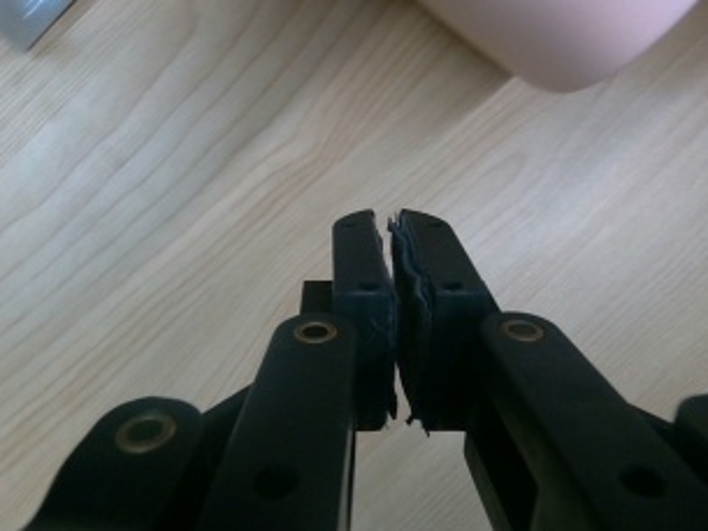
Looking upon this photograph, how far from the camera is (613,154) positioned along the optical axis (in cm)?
19.8

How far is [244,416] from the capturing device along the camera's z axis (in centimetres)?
6.2

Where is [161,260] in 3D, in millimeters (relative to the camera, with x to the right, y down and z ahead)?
(-73, -2, 192)

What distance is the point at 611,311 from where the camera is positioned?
0.659 feet

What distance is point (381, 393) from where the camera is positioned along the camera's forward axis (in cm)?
8.9

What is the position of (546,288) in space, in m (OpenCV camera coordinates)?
(0.076, 0.009, 0.199)

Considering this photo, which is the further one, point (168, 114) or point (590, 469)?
point (168, 114)

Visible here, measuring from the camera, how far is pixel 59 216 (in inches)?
7.43

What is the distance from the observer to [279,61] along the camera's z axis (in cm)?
19.0

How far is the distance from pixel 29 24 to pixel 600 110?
0.701ft

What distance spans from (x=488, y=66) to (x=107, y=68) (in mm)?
144

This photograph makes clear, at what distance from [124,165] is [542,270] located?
6.52 inches

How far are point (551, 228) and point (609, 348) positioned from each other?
54 millimetres

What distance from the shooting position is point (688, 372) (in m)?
0.204

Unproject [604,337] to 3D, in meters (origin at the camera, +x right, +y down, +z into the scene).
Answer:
(0.100, 0.029, 0.201)

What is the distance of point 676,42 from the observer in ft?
0.645

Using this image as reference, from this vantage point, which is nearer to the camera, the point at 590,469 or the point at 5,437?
the point at 590,469

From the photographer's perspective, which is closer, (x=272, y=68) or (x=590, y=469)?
(x=590, y=469)

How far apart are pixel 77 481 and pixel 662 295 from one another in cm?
21.4

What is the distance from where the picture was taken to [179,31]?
187 mm

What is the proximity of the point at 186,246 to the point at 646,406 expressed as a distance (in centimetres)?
19.4
